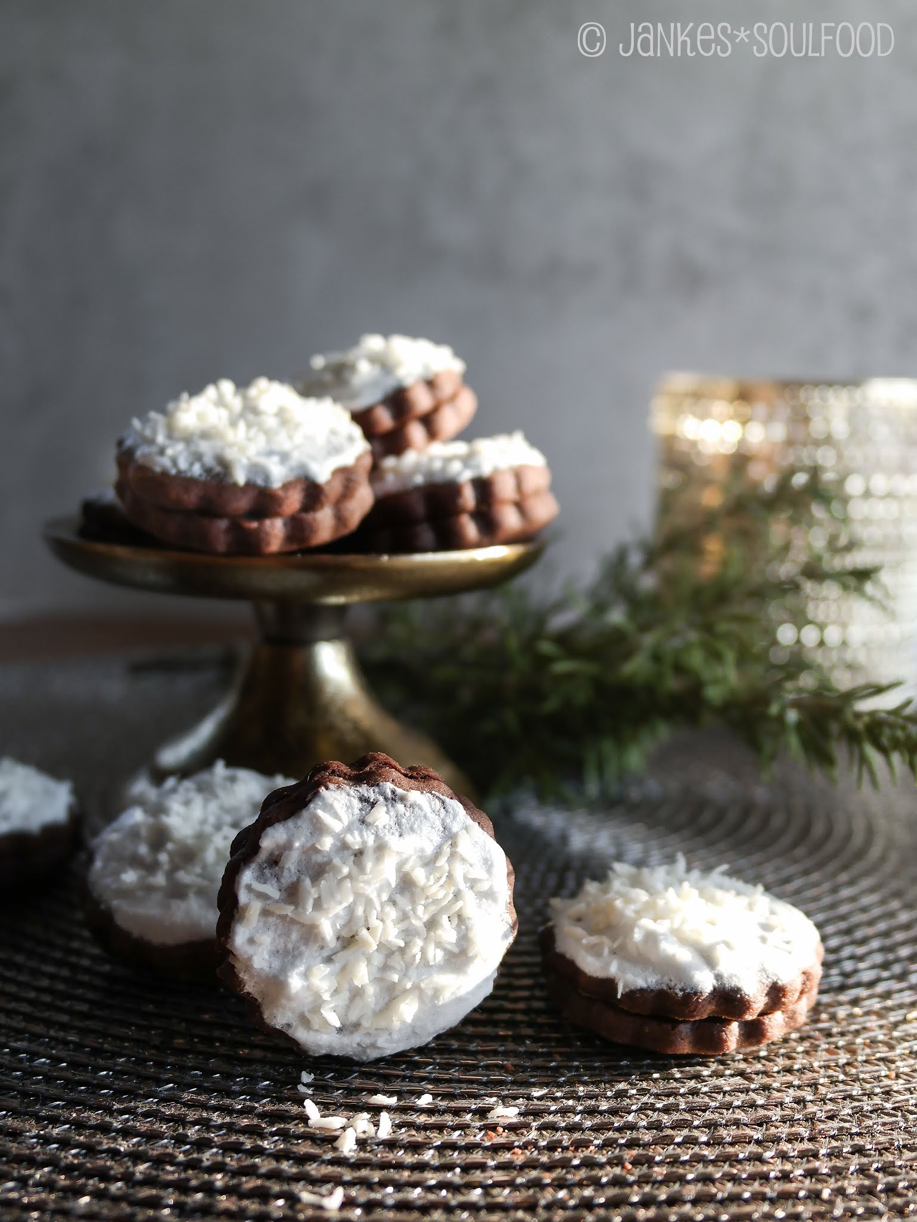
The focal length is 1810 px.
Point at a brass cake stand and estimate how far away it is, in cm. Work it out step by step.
Position in the image: (294, 647)
Opposite edges: (55, 555), (528, 566)
Span in pixels = √((528 - 55)² + (566 - 555)²) = 473 px
True span ≈ 11.0 cm
Distance from the camera = focal length · true span / span in pixels = 1810 · 11.0 / 473 = 42.1 cm
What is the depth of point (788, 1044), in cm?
34.7
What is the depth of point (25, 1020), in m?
0.345
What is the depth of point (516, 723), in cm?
45.8
